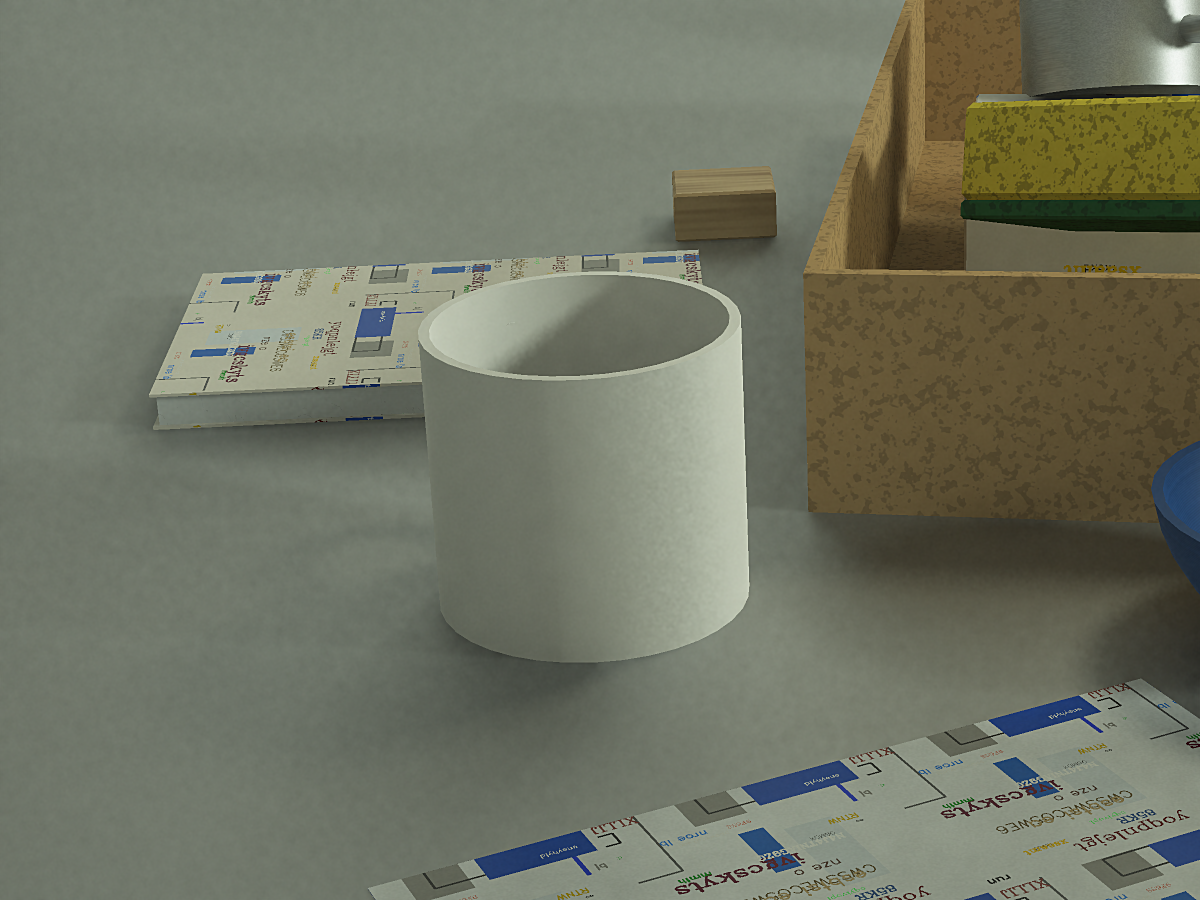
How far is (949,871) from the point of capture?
0.584 m

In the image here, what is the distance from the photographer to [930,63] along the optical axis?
1.117 m

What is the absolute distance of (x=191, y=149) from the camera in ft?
3.903

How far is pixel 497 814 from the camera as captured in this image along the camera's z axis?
2.029 ft

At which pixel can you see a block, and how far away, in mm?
[724, 203], 1018 mm

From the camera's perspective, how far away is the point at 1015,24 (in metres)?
1.103

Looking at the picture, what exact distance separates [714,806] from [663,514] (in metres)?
0.093

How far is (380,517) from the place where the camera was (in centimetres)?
78.7

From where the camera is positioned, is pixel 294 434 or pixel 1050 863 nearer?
pixel 1050 863

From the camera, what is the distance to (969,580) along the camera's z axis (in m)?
0.725

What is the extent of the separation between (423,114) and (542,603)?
1.906 feet

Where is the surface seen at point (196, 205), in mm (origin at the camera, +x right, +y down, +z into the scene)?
(-172, -104, 1105)

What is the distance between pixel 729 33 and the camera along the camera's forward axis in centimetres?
134.8

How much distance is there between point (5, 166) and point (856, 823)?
69.5 centimetres

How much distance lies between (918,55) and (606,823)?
0.550m

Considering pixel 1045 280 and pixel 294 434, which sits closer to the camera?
pixel 1045 280

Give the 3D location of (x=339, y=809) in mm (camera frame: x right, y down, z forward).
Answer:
(-63, 87, 625)

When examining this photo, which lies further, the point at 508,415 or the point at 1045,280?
the point at 1045,280
